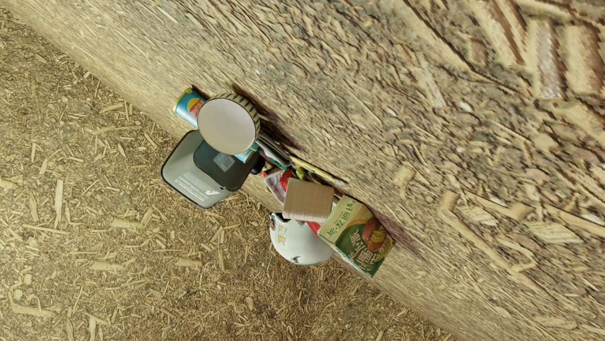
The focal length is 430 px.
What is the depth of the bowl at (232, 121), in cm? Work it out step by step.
Edge pixels: (197, 124), (259, 124)
Actual size across the view ≈ 11.7 cm
Apparent size = 259 - 197 = 62 px
Distance from the camera = focal length × actual size / apparent size = 430 × 11.7 / 62 = 81.1 cm
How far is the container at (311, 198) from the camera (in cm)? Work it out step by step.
Edge pixels: (285, 197), (332, 206)
Actual size across the view ≈ 11.5 cm
Apparent size = √((332 - 285)² + (206 - 197)²) = 48 px
Distance from the camera = focal length × actual size / apparent size = 430 × 11.5 / 48 = 103.0 cm
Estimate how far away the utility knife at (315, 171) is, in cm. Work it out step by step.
Edge pixels: (291, 159), (345, 184)
Actual size across the view ≈ 13.0 cm
Apparent size = √((345 - 291)² + (184 - 159)²) = 60 px
Distance from the camera = focal length × actual size / apparent size = 430 × 13.0 / 60 = 93.2 cm
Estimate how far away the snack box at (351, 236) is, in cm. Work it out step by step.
Edge pixels: (329, 213), (387, 256)
Actual size across the view ≈ 17.1 cm
Apparent size = √((387 - 329)² + (256 - 213)²) = 72 px
Distance from the camera = focal length × actual size / apparent size = 430 × 17.1 / 72 = 102.1 cm
